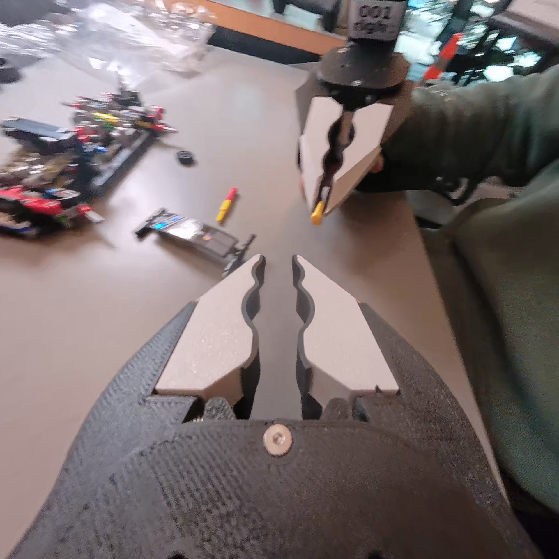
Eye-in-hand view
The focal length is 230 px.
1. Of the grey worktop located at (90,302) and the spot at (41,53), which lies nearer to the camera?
the grey worktop located at (90,302)
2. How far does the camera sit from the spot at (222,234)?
20.9cm
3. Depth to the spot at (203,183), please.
27.4cm
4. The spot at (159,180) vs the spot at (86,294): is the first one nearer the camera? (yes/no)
no
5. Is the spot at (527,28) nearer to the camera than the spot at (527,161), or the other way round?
the spot at (527,161)
